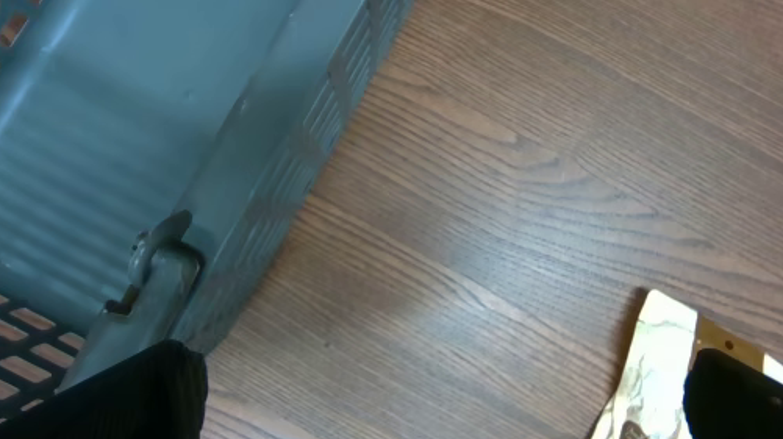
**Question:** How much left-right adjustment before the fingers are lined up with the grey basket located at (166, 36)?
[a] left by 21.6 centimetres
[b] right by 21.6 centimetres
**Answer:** a

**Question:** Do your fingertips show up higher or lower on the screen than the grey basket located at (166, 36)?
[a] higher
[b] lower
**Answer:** b

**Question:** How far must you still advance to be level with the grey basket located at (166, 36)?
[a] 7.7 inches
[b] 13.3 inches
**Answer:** b

